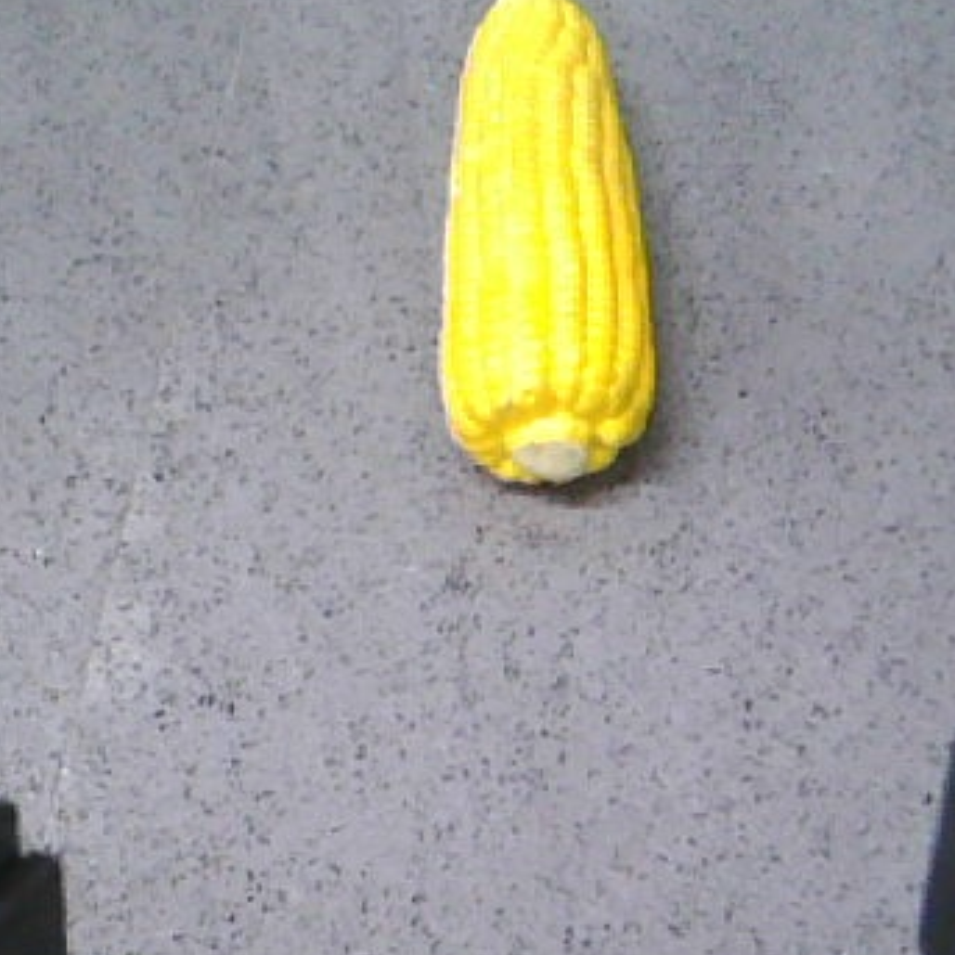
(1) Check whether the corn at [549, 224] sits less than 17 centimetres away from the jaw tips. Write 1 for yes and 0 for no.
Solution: 0
